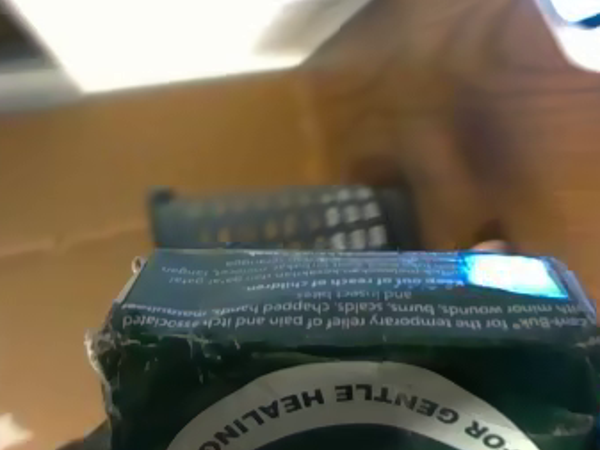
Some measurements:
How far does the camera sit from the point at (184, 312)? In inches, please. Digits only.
2.9
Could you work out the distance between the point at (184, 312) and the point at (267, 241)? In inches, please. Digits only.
19.9
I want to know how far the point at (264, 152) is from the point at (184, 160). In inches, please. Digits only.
5.4
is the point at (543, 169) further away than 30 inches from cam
no
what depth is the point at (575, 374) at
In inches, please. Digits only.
2.6
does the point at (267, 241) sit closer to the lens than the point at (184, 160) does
yes
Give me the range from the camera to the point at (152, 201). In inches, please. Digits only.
22.2
